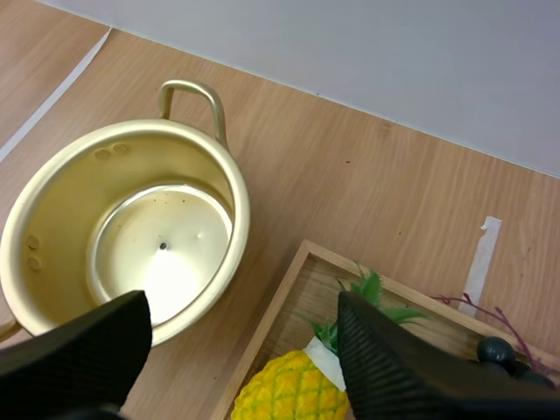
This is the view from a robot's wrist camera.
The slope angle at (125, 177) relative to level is 83 deg.
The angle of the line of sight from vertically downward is 24 deg.
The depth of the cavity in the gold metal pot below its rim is 7.2 centimeters.
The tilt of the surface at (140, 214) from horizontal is 4 deg.
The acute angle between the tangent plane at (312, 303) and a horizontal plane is 2 deg.
